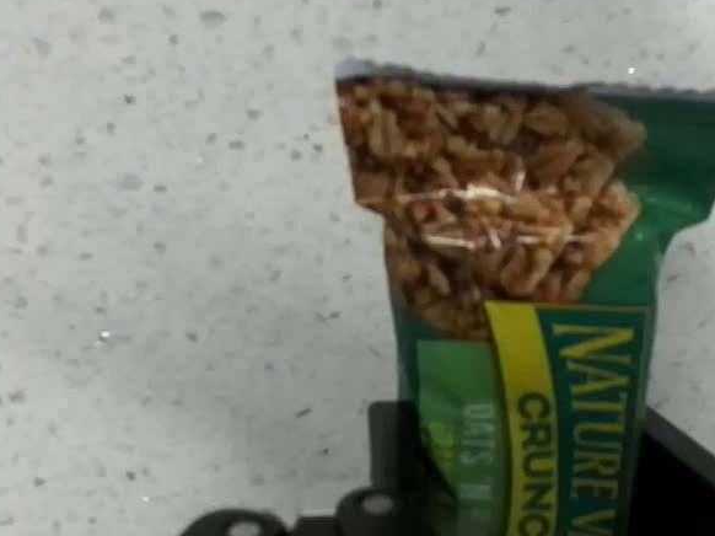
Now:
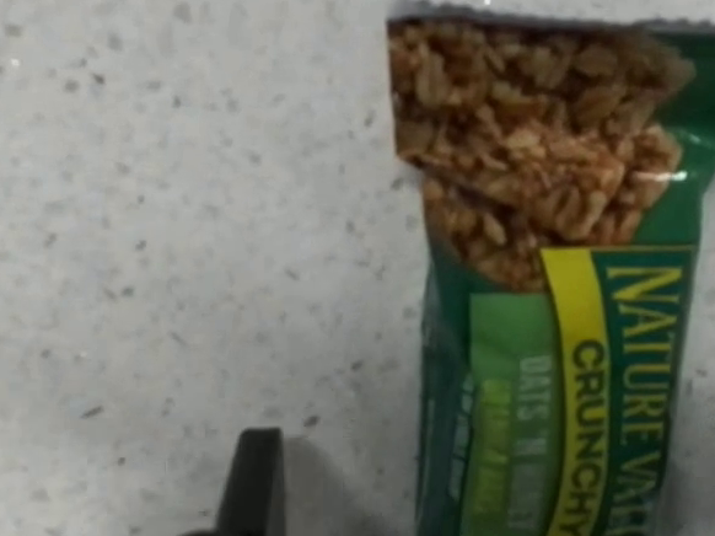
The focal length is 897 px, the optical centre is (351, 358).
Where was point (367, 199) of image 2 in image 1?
hidden
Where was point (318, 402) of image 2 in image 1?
hidden
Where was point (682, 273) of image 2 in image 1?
moved
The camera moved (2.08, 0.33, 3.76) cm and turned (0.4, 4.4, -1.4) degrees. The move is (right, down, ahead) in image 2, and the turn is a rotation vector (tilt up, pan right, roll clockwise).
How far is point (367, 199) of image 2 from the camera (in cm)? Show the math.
Same point in image 1: hidden, so can't triangulate
Depth by eye ≈ 15.5 cm
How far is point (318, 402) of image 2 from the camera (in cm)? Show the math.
Same point in image 1: hidden, so can't triangulate
Depth by eye ≈ 16.7 cm
